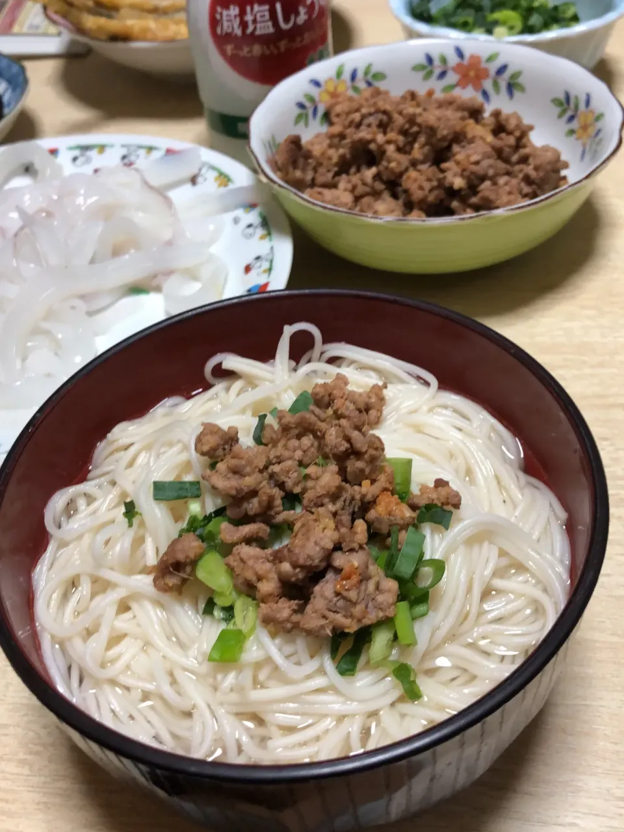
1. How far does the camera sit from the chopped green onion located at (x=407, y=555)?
0.249 meters
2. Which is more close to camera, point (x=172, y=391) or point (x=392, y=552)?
Point (x=392, y=552)
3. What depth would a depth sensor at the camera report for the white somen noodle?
0.248 meters
